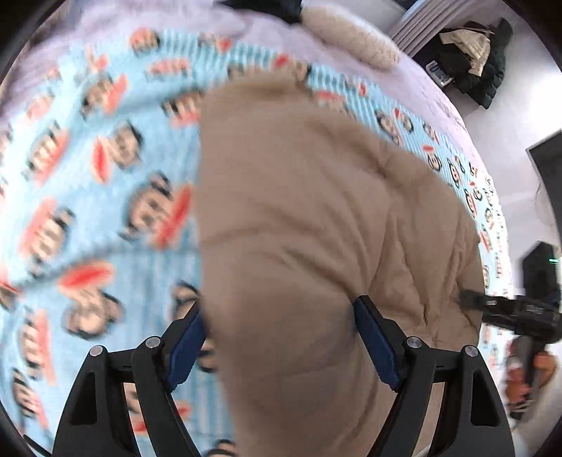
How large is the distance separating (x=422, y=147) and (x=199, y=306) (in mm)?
518

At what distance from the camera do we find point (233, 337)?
9.6 cm

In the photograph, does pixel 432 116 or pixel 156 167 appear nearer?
pixel 156 167

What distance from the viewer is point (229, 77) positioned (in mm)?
239

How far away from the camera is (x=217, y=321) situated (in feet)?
0.326

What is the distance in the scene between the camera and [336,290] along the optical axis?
4.29 inches

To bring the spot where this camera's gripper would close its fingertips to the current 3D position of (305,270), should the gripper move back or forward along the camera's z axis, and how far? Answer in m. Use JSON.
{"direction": "back", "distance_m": 0.025}

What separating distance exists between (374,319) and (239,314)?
6.4 cm

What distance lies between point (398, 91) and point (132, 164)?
2.192ft

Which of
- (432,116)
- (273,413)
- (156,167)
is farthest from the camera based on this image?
(432,116)

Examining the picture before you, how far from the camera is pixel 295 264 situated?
10.5 cm

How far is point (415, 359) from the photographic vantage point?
0.197ft

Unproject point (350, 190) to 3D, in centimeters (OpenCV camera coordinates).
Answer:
(4.1, -3.0, 12.4)

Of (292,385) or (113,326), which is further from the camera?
(113,326)

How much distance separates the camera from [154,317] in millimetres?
153

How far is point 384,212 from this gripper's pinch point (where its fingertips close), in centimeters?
8.5

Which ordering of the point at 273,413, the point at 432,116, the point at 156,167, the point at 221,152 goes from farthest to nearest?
the point at 432,116 → the point at 156,167 → the point at 221,152 → the point at 273,413

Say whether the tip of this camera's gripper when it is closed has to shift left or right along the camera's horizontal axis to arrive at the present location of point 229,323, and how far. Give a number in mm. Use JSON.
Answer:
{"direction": "left", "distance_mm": 26}

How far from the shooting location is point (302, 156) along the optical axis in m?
0.121

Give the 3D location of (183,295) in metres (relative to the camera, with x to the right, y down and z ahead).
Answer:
(-0.086, 0.048, 0.169)

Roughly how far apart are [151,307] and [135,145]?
17.0cm

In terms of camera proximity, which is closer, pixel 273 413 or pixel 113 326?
pixel 273 413

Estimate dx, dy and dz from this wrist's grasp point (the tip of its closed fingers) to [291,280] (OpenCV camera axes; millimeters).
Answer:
(4, -16, -28)

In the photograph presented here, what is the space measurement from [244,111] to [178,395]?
0.230m

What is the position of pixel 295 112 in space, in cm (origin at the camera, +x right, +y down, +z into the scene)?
(0.8, -8.4, 12.6)

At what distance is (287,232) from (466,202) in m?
0.603

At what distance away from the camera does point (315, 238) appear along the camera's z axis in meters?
0.110
